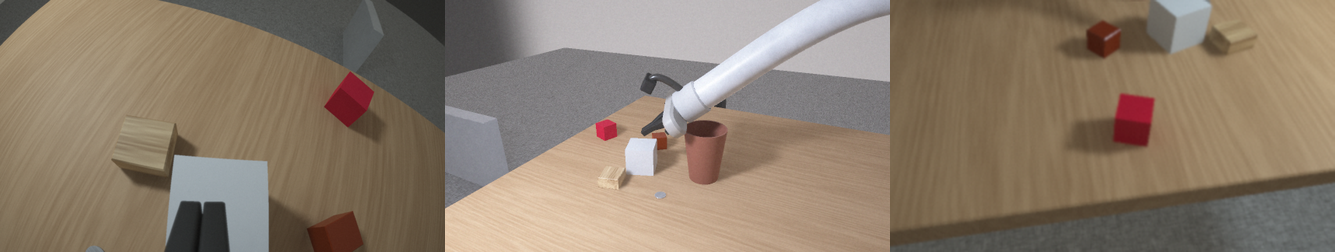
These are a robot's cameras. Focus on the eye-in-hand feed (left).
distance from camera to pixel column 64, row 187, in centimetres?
15.6 cm.
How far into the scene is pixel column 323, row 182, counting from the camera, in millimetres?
186 mm.
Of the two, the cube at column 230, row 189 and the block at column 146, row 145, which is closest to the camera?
The cube.
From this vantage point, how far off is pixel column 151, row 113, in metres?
0.202 m.
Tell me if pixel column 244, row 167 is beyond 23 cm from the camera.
No.
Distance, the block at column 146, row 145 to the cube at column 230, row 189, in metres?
0.079 m.
